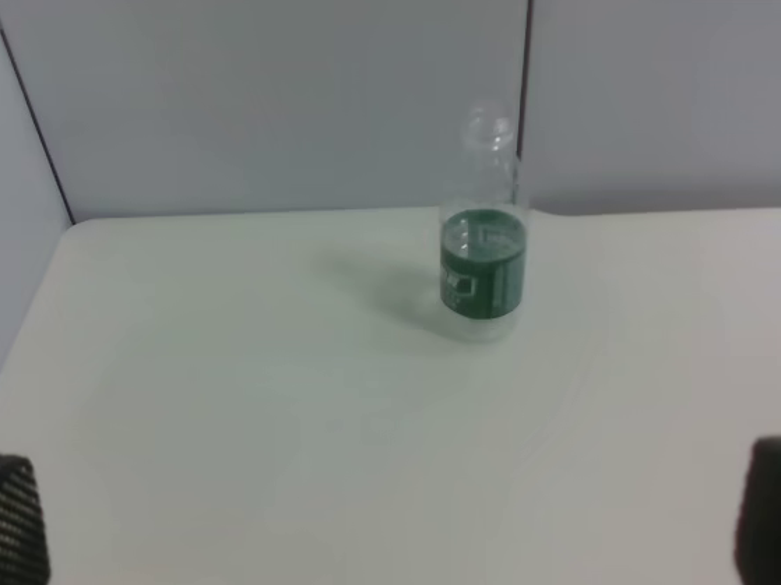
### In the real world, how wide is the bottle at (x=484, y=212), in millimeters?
About 55 mm

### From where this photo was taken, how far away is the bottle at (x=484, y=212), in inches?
About 21.5 in

